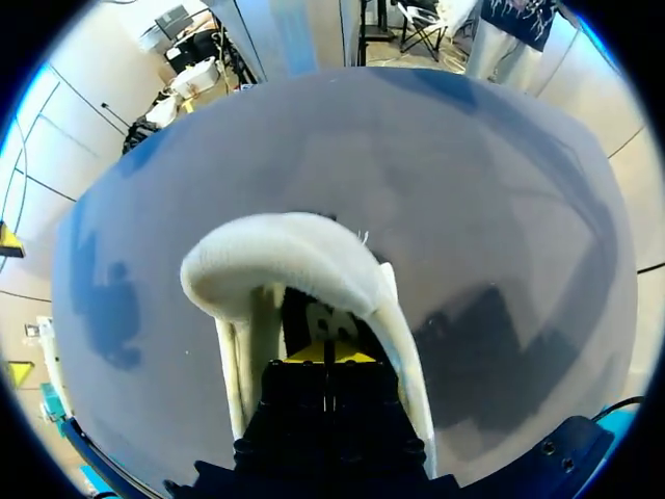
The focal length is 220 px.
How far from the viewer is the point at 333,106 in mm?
190

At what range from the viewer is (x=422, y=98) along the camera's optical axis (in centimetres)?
18.5

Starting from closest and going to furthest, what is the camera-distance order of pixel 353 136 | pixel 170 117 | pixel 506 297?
pixel 506 297
pixel 353 136
pixel 170 117

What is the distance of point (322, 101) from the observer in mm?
193

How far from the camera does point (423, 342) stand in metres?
0.142

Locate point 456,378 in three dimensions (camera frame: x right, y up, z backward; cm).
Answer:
(9.9, -9.8, -13.2)

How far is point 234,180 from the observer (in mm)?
183

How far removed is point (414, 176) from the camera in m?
0.167

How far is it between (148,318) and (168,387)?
76 mm

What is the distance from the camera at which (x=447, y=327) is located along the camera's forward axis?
0.142 m

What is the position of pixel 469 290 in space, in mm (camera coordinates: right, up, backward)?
(108, -28, -145)

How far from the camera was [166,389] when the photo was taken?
149 mm

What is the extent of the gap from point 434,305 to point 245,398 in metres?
0.136

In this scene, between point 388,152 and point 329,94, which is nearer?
point 388,152

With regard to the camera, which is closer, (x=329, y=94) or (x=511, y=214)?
(x=511, y=214)

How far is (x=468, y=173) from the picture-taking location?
0.163m

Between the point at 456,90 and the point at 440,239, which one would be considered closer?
the point at 440,239

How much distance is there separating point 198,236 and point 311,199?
4.30 inches

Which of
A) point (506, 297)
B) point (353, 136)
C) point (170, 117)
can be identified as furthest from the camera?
point (170, 117)

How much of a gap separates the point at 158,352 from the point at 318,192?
226 mm

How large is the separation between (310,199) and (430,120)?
152 millimetres

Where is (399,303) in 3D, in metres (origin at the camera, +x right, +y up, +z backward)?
(0.049, -0.035, -0.149)

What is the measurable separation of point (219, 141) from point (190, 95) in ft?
6.993
